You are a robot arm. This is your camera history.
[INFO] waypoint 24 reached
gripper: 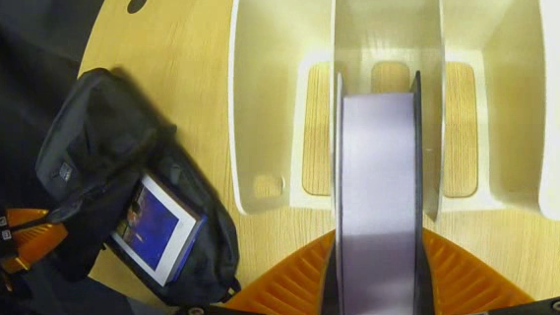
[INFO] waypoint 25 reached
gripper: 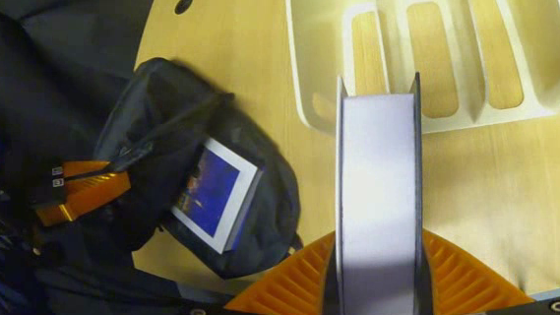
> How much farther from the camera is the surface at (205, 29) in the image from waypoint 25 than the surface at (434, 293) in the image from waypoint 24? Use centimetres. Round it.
48cm.
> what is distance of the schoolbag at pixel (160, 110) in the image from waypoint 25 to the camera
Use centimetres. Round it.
47cm.
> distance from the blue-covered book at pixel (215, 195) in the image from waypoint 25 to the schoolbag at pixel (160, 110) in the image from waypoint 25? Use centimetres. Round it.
17cm.
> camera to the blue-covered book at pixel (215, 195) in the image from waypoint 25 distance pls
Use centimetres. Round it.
45cm.
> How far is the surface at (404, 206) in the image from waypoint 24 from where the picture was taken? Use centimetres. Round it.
12cm.
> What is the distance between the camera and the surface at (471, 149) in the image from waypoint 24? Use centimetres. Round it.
31cm.
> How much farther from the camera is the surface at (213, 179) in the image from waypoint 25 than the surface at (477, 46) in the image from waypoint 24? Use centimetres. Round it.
16cm.
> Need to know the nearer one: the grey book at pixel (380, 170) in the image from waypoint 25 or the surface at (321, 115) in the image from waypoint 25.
The grey book at pixel (380, 170) in the image from waypoint 25.
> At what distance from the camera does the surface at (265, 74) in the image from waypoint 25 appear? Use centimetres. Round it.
47cm.
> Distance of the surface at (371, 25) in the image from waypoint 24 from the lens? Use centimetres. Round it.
29cm.
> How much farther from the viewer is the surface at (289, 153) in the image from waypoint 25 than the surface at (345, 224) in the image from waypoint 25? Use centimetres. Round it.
32cm.
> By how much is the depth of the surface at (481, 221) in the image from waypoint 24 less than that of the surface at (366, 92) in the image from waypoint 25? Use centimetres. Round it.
8cm.
